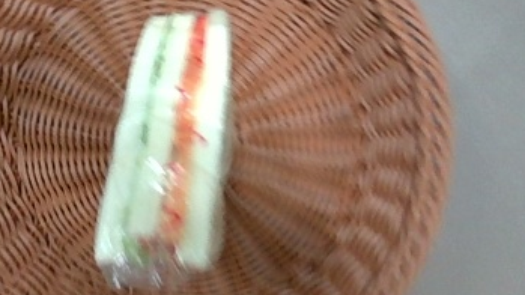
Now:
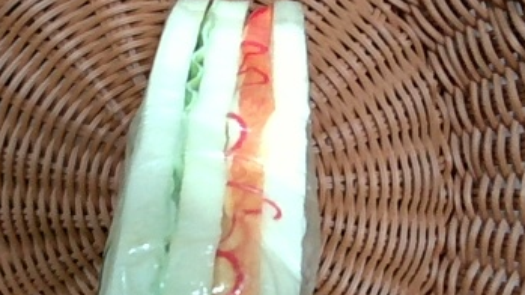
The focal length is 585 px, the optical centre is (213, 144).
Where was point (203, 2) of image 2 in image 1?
[164, 19]
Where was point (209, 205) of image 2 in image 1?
[162, 141]
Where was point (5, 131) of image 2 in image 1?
[58, 117]
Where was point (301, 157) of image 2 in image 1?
[220, 108]
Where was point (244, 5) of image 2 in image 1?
[191, 16]
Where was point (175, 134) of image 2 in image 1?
[145, 104]
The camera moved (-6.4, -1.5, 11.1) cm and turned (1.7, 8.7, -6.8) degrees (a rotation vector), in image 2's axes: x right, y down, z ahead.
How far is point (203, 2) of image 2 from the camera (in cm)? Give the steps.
Same point in image 1: (164, 19)
Lens distortion: small
Corrected for the turn = (164, 19) rotated by (-1.7, -8.7, 6.8) degrees = (88, 24)
Disparity in x = 88 - 203 = -115 px
Pixels from centre = 88 - 213 = -125 px
Depth = (focal length * move right - pixels from centre * move ahead) / disparity = (585 * (-6.4) - (-125) * 11.1) / (-115) = (-3744 - (-1387.5)) / (-115) = -2356.5 / (-115) = 20.5 cm
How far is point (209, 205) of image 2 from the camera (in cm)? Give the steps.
Same point in image 1: (162, 141)
Lens distortion: small
Corrected for the turn = (162, 141) rotated by (-1.7, -8.7, 6.8) degrees = (70, 147)
Disparity in x = 70 - 209 = -139 px
Pixels from centre = 70 - 213 = -143 px
Depth = (focal length * move right - pixels from centre * move ahead) / disparity = (585 * (-6.4) - (-143) * 11.1) / (-139) = (-3744 - (-1587.3)) / (-139) = -2156.7 / (-139) = 15.5 cm
